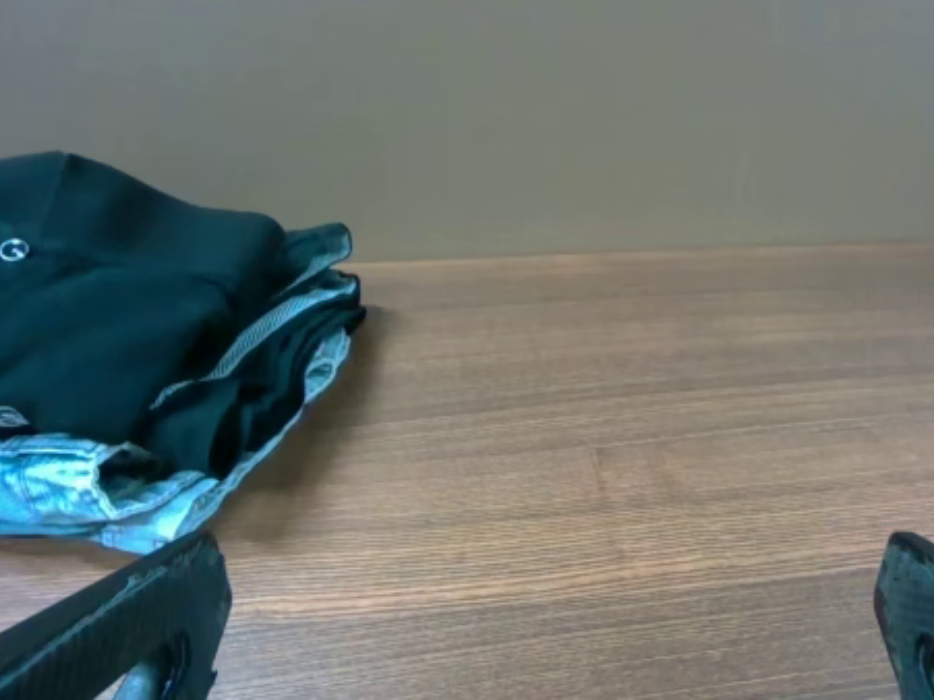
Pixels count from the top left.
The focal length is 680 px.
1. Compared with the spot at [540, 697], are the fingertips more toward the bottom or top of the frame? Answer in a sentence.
The fingertips are closer to the top edge than the spot at [540, 697].
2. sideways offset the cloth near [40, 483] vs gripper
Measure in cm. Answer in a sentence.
The side-to-side move that centers the gripper on the cloth near [40, 483] is 21.8 cm to the left.
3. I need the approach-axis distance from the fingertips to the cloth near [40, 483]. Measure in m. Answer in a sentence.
Looking down the gripper's axis, the fingertips are behind the cloth near [40, 483] by 0.151 m.
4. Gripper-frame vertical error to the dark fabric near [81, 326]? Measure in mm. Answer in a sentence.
The up/down move of the end effector in its own frame that lines it up with the dark fabric near [81, 326] is 54 mm down.
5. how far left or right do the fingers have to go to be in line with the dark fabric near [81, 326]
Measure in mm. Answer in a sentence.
The lateral offset of the dark fabric near [81, 326] from the gripper fingertips is 207 mm to the left.
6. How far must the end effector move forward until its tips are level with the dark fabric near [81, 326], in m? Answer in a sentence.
For the fingertips to be even with the dark fabric near [81, 326], the arm must advance 0.189 m.
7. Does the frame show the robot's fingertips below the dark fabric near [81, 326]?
Yes.
